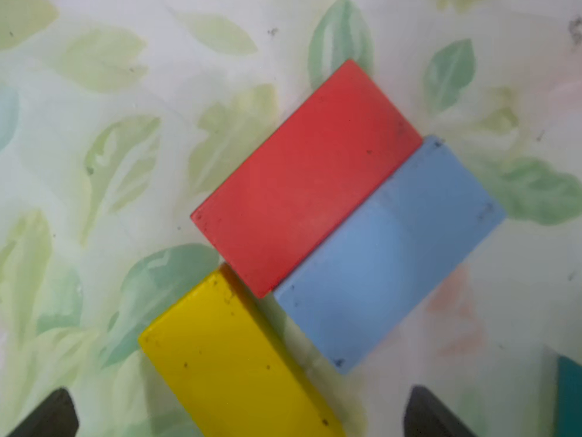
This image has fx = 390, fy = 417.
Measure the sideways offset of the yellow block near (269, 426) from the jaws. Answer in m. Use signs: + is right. 0.008
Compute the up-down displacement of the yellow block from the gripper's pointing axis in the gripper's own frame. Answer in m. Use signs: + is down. 0.017
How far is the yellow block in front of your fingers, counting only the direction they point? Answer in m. 0.006
